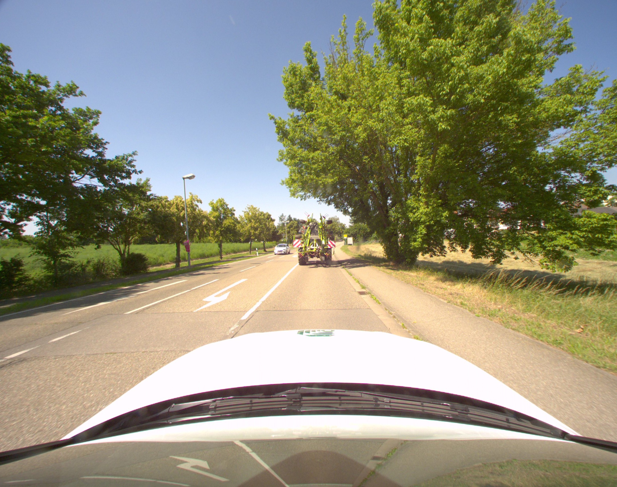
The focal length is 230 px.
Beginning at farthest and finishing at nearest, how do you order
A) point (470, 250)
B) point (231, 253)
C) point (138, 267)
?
point (231, 253) → point (138, 267) → point (470, 250)

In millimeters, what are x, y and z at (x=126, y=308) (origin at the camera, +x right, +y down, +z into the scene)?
(-4652, 1636, 5757)

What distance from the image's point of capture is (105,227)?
15451 millimetres

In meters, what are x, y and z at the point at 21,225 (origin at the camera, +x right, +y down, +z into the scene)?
(-13.40, -0.74, 10.61)

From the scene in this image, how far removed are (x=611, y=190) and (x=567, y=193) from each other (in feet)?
3.53

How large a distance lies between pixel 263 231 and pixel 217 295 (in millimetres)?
38125

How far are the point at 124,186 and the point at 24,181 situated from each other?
4.11m

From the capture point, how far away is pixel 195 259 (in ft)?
120

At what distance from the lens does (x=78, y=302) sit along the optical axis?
6.64 meters

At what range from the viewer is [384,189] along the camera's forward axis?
16892 millimetres

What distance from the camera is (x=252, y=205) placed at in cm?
4231

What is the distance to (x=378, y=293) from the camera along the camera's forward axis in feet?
22.0

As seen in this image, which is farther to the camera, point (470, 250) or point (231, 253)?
point (231, 253)

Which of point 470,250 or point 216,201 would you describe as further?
point 216,201

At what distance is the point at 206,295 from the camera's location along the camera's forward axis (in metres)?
7.12

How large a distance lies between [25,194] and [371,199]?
17.2m

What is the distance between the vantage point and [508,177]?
28.1 ft

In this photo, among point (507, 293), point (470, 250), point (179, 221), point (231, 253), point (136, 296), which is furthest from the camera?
point (231, 253)

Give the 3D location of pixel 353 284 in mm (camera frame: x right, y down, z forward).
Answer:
(1485, 1518, 8354)

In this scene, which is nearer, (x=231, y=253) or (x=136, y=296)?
(x=136, y=296)

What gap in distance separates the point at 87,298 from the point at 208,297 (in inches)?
152

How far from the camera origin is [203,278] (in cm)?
1060

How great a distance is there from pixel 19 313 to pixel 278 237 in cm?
4580
